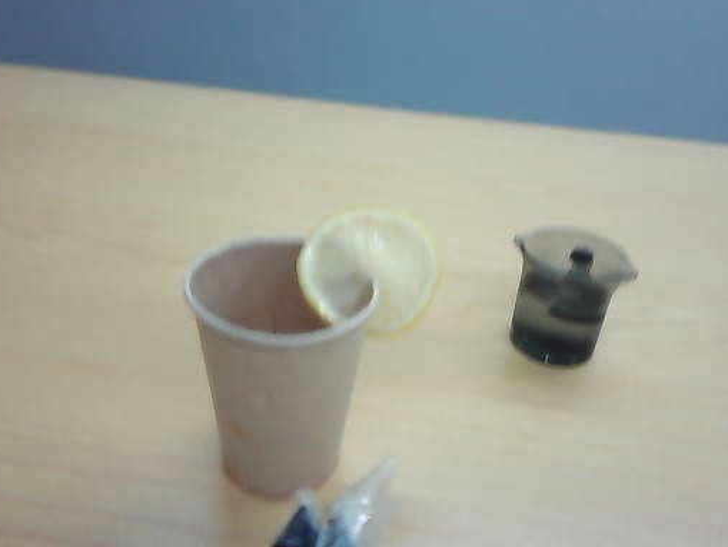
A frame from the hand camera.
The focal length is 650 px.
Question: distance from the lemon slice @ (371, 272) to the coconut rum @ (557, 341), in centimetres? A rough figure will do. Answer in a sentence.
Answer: Measured in 3D, the distance from the lemon slice @ (371, 272) to the coconut rum @ (557, 341) is 15 cm.

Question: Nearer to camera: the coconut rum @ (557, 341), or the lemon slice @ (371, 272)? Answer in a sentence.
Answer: The nearer to the camera, of the coconut rum @ (557, 341) and the lemon slice @ (371, 272), is the lemon slice.

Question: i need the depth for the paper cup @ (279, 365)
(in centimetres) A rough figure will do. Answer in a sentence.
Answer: Seen from the camera, the paper cup @ (279, 365) lies at a depth of 24 cm.

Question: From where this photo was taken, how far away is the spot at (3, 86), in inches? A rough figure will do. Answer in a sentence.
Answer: Looking through the camera, the spot at (3, 86) is about 28 in away.

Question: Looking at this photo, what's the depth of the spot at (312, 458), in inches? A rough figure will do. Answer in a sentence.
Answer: The spot at (312, 458) lies at roughly 11 in from the camera.

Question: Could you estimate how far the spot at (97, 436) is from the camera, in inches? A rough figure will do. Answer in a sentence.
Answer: The distance between the lens and the spot at (97, 436) is 12 in.

